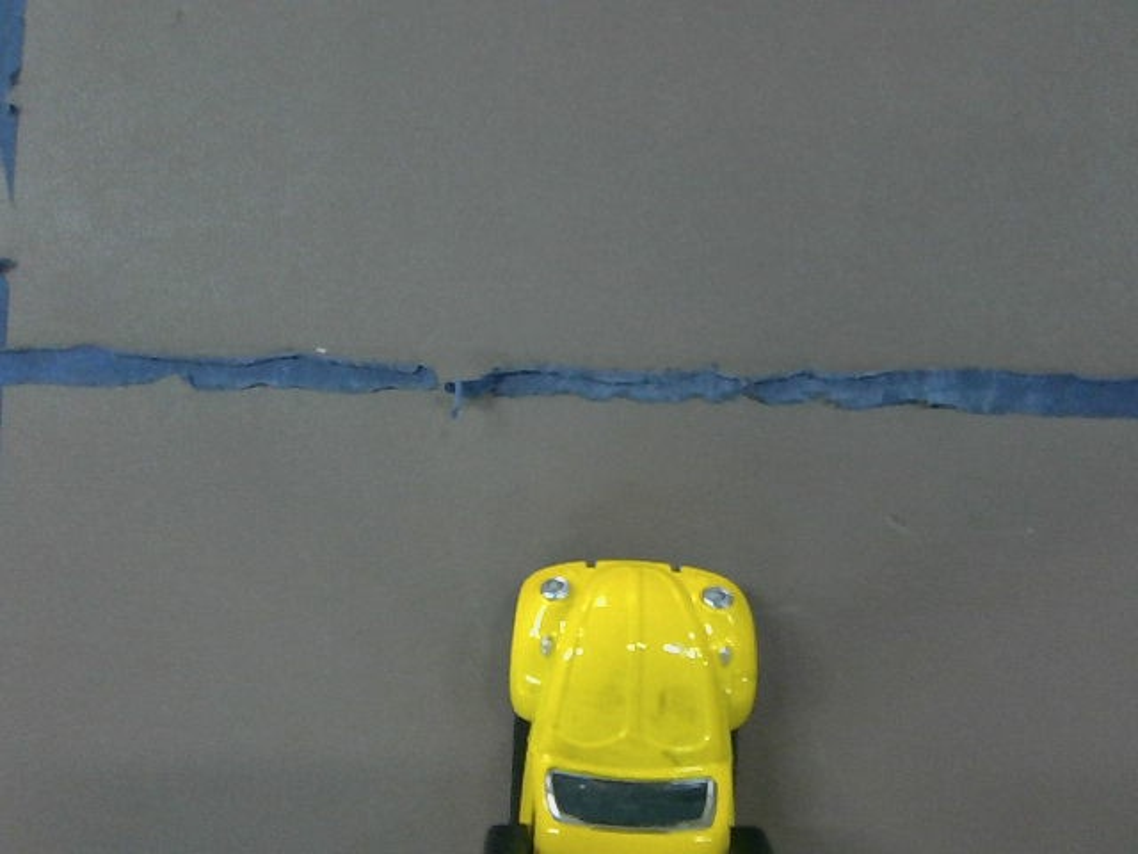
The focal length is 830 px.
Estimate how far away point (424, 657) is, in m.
0.181
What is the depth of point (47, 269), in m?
0.190
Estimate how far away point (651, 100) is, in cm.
18.2
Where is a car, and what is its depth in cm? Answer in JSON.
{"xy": [633, 653], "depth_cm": 14.5}
